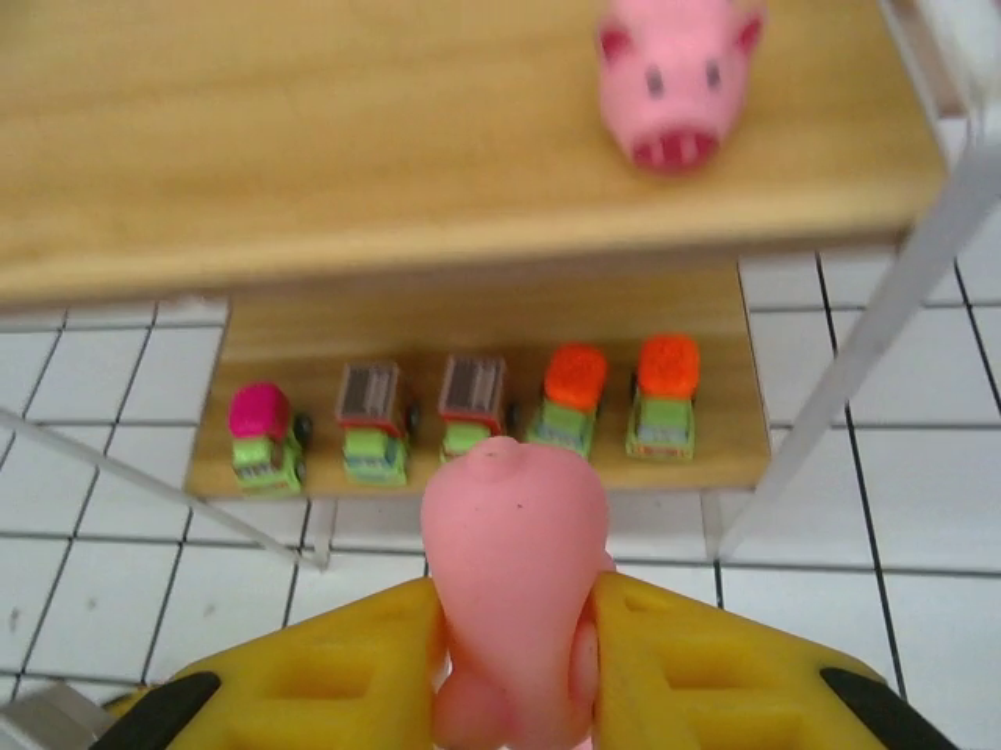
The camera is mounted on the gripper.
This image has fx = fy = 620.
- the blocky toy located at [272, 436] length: 0.053 m.
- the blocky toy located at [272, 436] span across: 0.037 m.
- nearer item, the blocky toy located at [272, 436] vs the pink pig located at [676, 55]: The pink pig.
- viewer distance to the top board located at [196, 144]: 0.169 m.
